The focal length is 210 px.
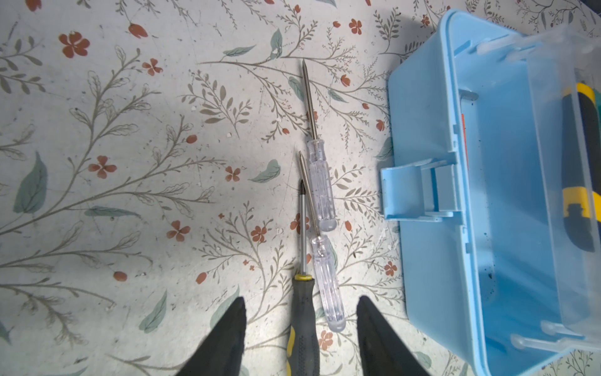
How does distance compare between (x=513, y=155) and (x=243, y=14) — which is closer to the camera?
(x=243, y=14)

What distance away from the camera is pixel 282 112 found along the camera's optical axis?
188mm

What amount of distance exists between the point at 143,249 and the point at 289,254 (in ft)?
0.346

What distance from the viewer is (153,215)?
0.149 metres

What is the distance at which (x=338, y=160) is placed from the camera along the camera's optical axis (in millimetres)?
202

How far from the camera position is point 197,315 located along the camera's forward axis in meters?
0.153

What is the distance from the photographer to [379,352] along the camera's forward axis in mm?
69

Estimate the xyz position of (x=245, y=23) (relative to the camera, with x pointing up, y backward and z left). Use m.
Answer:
(0.133, -0.183, 0.048)

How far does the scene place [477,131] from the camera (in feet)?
0.880

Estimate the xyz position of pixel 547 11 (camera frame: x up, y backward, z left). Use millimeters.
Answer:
(284, -361, -423)

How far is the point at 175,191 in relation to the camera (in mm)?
155

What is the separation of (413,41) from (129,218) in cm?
32.7

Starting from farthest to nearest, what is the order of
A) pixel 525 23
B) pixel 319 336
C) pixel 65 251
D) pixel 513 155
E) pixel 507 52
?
pixel 525 23 → pixel 513 155 → pixel 507 52 → pixel 319 336 → pixel 65 251

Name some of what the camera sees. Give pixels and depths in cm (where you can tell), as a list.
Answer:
- black-and-yellow screwdriver (304,319): 16.0 cm
- clear-handled screwdriver (328,286)

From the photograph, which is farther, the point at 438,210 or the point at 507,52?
the point at 507,52

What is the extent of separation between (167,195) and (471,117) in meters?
0.344

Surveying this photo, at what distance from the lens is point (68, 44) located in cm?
14.1

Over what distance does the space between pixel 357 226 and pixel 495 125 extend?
0.214m
